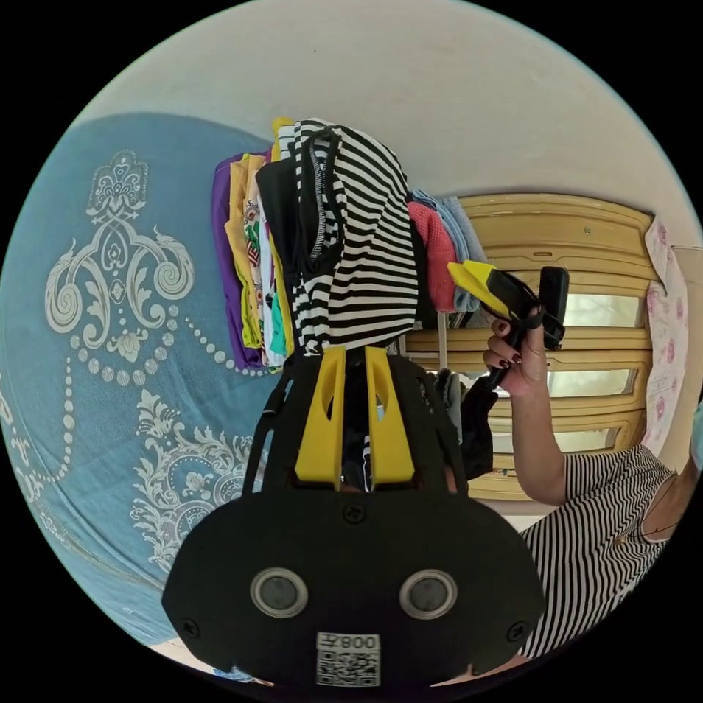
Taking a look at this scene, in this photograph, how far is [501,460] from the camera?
93.7 centimetres

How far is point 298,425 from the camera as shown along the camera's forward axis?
0.077 m

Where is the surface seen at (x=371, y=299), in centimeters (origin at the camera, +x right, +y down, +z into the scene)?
(2.8, -7.6, 29.7)

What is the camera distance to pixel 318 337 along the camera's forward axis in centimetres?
22.6

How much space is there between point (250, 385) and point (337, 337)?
207mm

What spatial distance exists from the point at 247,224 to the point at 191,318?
164 mm

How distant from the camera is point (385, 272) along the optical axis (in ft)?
1.068

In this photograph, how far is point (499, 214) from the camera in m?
0.653

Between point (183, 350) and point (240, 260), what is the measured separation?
0.158 metres

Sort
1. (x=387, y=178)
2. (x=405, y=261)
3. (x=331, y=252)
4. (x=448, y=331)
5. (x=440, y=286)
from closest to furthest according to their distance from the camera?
(x=331, y=252), (x=387, y=178), (x=405, y=261), (x=440, y=286), (x=448, y=331)

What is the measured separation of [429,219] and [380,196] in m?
0.241

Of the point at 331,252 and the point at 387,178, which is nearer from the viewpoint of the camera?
the point at 331,252

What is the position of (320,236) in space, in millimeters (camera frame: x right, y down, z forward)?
(-33, -125, 204)

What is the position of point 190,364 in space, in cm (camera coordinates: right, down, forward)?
(-24.2, 1.7, 25.5)

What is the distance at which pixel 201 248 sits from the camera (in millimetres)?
254

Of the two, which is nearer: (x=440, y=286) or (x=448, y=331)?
(x=440, y=286)

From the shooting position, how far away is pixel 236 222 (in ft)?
0.826

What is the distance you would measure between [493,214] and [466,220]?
0.451m

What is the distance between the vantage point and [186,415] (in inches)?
9.60

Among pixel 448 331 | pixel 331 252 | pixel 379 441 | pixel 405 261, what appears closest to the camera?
pixel 379 441

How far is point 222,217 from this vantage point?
0.254 metres

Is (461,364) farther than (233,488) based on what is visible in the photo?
Yes

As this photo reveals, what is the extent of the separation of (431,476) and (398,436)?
0.020 m
